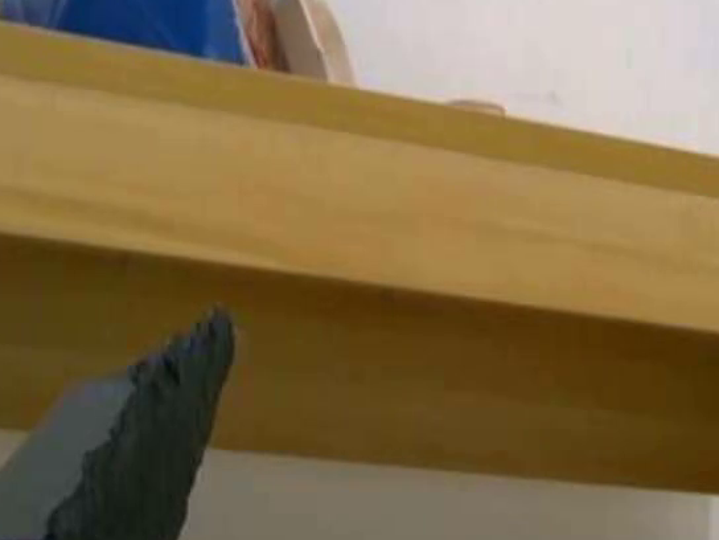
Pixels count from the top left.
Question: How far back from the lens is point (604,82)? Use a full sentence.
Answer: Relative to the camera, point (604,82) sits at a depth of 85.5 cm.

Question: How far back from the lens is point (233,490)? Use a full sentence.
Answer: Relative to the camera, point (233,490) sits at a depth of 77.6 cm.

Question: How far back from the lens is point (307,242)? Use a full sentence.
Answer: Relative to the camera, point (307,242) sits at a depth of 39.8 cm.

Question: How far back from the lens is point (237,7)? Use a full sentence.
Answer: Relative to the camera, point (237,7) sits at a depth of 51.7 cm.

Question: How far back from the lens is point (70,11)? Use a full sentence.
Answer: Relative to the camera, point (70,11) sits at a depth of 50.6 cm.

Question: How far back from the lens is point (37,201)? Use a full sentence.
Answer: Relative to the camera, point (37,201) sits at a depth of 43.1 cm.

